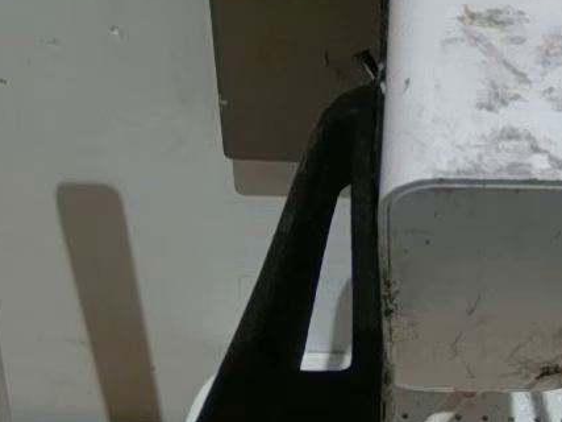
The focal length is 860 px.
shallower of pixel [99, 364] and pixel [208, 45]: Pixel [208, 45]
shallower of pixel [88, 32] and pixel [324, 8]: Pixel [324, 8]
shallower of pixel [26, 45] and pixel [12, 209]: Pixel [26, 45]
